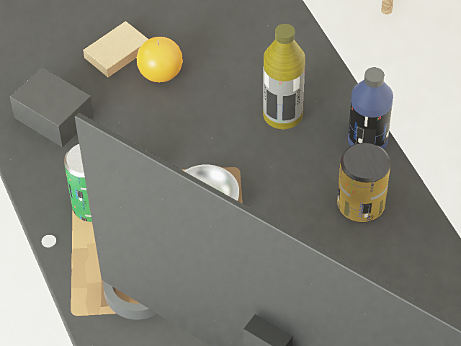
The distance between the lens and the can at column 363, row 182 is 6.6 feet.
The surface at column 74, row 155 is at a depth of 6.7 feet.
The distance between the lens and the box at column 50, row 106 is 7.1 feet.
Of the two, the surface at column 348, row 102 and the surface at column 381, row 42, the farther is the surface at column 381, row 42.
